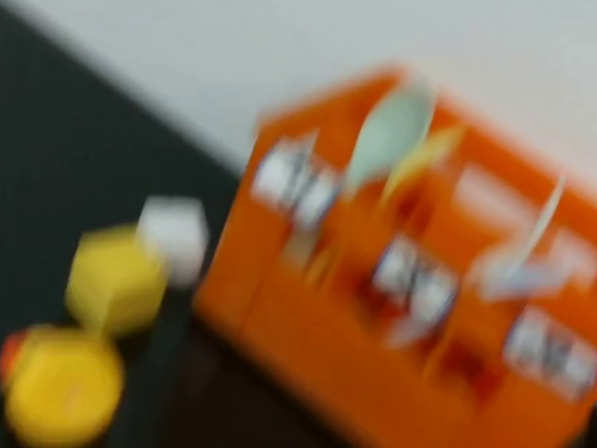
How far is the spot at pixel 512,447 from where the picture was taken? 37.9 cm
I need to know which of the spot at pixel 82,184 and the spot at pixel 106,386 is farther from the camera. The spot at pixel 82,184
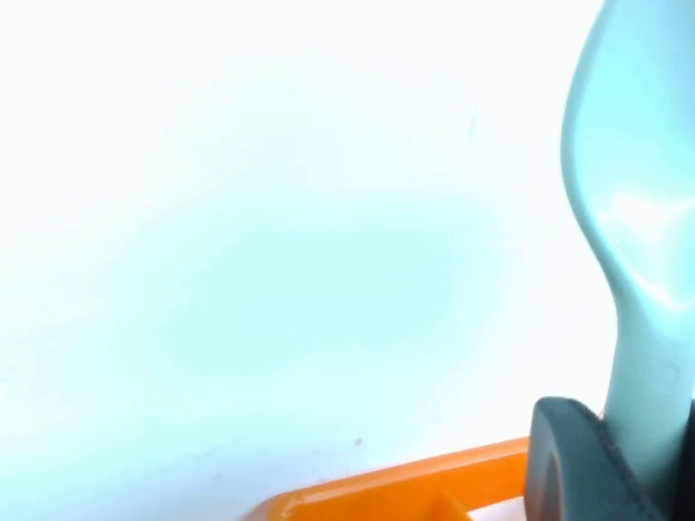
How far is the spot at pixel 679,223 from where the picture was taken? 11.4 cm
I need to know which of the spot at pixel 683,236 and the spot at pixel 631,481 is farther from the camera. The spot at pixel 683,236
